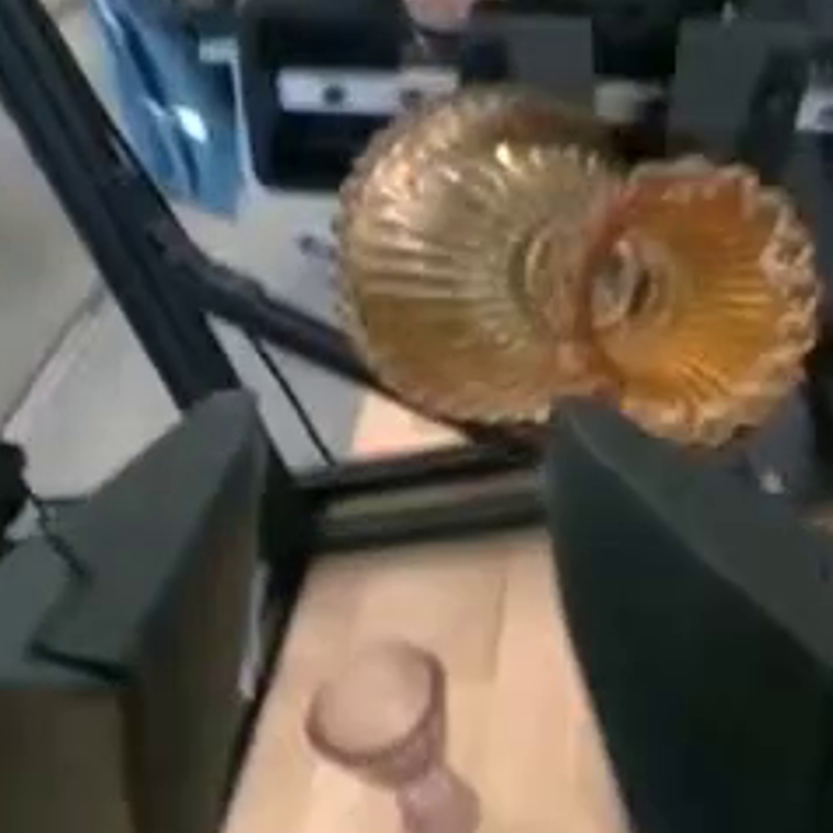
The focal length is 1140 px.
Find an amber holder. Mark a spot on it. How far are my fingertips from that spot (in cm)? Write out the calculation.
Where the fingertips would meet: at (417, 445), depth ≈ 10.9 cm
Amber holder: at (572, 274), depth ≈ 18.9 cm
Ahead = object depth - fingertip depth = 18.9 - 10.9 = 8.0 cm
Right of the fingertips ≈ 3.4 cm
Down from the fingertips ≈ -1.5 cm
Distance = sqrt(ahead^2 + right^2 + down^2) = sqrt(8.0^2 + 3.4^2 + (-1.5)^2) = 8.8 cm
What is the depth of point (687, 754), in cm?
7.8
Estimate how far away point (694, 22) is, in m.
0.256
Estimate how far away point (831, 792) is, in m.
0.061
